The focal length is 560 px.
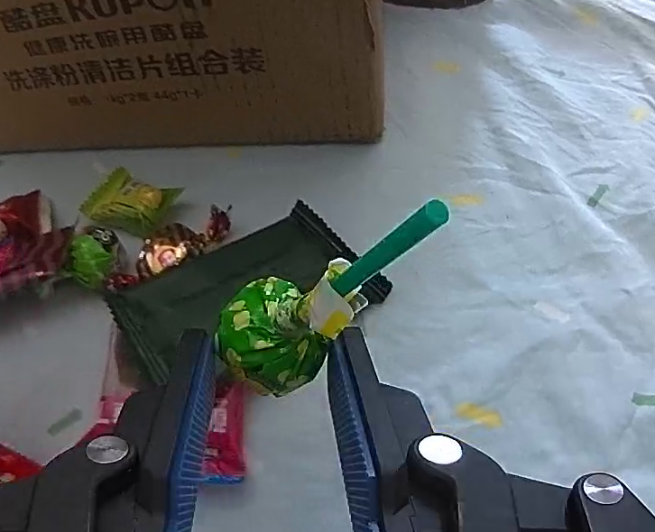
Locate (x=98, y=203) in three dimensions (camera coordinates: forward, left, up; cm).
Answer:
(23.9, 10.4, 2.7)

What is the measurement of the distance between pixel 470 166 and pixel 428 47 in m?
0.098

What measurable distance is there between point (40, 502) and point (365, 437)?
0.049m

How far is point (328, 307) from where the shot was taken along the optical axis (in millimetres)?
112

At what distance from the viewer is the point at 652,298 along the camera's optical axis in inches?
7.52

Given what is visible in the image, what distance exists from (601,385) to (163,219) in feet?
0.624

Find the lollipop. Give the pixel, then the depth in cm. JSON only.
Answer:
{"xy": [274, 336], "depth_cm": 10.9}

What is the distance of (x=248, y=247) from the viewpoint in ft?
0.684

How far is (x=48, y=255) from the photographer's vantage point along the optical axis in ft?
0.677

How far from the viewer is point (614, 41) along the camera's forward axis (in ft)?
0.944

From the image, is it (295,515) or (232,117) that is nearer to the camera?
(295,515)

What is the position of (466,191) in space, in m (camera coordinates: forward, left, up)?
(0.233, -0.060, 0.031)

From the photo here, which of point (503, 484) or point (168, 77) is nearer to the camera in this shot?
point (503, 484)

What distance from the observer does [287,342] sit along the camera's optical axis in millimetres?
109

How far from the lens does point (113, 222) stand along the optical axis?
0.235 metres

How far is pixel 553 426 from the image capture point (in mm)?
169

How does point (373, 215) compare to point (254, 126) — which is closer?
point (373, 215)

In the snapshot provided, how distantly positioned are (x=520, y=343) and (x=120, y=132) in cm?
20.8
